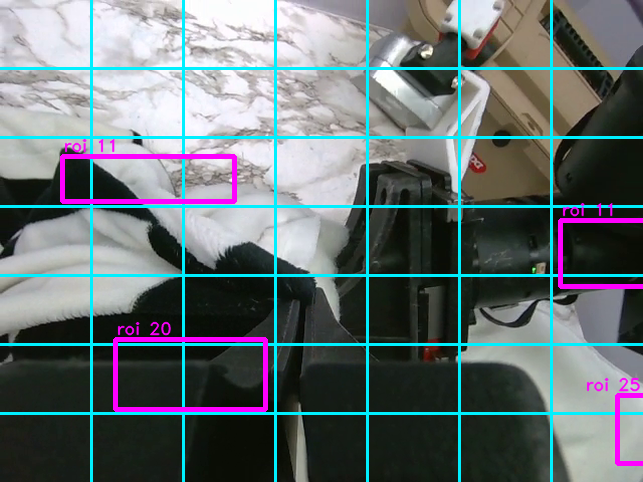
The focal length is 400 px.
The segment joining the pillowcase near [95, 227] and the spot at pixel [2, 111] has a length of 0.35 metres.
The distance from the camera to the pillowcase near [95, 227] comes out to 0.15 metres.
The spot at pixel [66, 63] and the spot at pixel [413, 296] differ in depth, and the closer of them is the spot at pixel [413, 296].
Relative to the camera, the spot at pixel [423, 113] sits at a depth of 0.18 metres.
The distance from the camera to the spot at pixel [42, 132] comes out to 0.38 metres.
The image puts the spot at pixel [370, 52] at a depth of 0.18 metres.
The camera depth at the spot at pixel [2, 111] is 0.38 metres.
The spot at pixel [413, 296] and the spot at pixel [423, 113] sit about 0.08 metres from each other.
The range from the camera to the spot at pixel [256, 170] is 0.50 metres.
